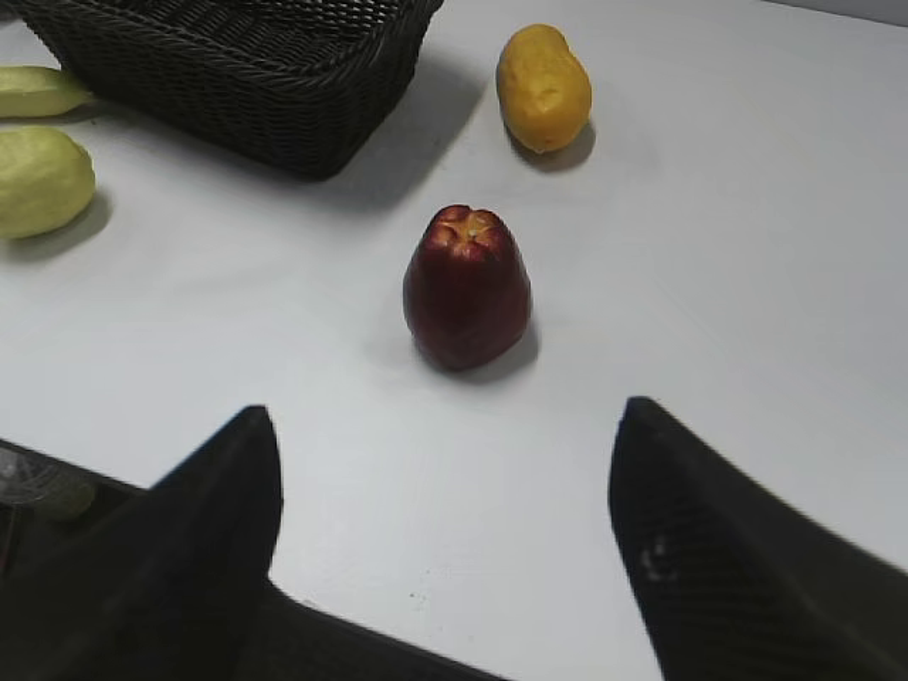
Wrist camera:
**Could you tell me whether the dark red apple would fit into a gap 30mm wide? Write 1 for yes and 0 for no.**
0

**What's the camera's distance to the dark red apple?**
about 340mm

